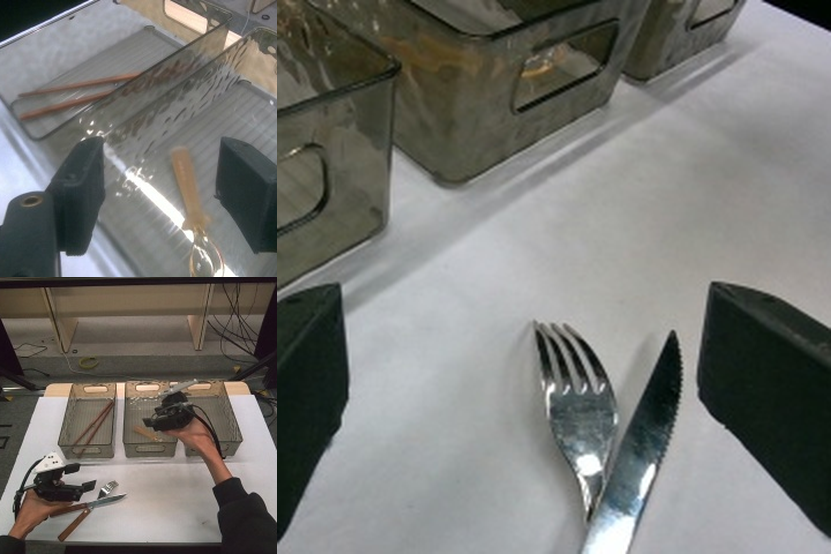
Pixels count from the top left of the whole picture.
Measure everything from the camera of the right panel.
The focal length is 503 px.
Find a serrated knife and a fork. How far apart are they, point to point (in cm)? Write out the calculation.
Serrated knife: at (638, 439), depth: about 17.0 cm
Fork: at (573, 405), depth: about 16.7 cm
Offset in the image plane: about 2.6 cm
Depth offset = 17.0 - 16.7 = 0.3 cm
Distance = sqrt(offset in the image plane^2 + depth offset^2) = sqrt(2.6^2 + 0.3^2) = 2.6 cm
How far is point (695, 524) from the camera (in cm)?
16.5
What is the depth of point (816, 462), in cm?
7.2
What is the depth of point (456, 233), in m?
0.230
